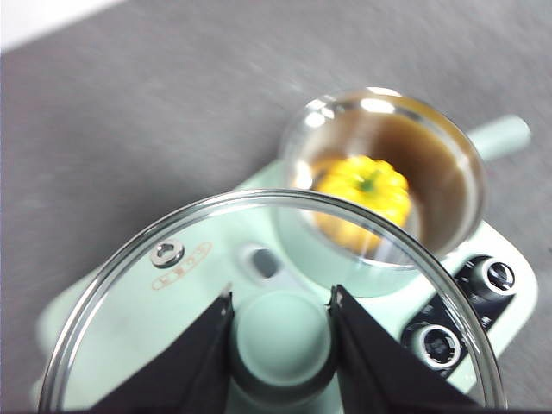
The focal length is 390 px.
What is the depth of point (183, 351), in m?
0.09
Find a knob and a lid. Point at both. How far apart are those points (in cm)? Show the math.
Knob: at (435, 344), depth ~ 30.3 cm
Lid: at (274, 292), depth ~ 11.0 cm
Difference in the image plane ~ 14.5 cm
Depth difference = 30.3 - 11.0 = 19.3 cm
Straight-line distance = sqrt(difference in the image plane**2 + depth difference**2) = sqrt(14.5**2 + 19.3**2) = 24.1 cm
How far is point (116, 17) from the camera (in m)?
0.55
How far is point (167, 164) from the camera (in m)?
0.45
